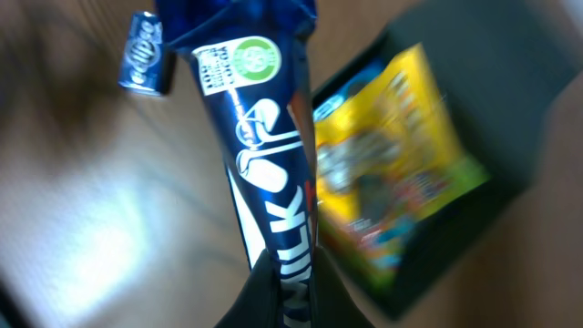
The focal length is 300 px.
Question: please estimate depth for the point at column 512, row 191
Tell me briefly.
Answer: It's about 34.9 centimetres away.

Question: Which sits in front relative to the camera, the point at column 504, row 232 or the point at column 63, row 14? Tell me briefly.
Answer: That would be the point at column 63, row 14.

Question: Judge whether the point at column 516, row 151 lies more than 60 centimetres away from the camera. Write 1 for yes and 0 for no.
Answer: 0

Question: quick q: the point at column 215, row 56 under 10 centimetres from the cam? Write 1 for yes and 0 for no.
Answer: 1

Question: How far back from the lens is the point at column 76, row 217? Tell me briefly.
Answer: Somewhere near 29.2 centimetres.

Question: Compute the depth of the point at column 520, row 295 in camera coordinates. Tell me briefly.
Answer: It's 35.0 centimetres away.

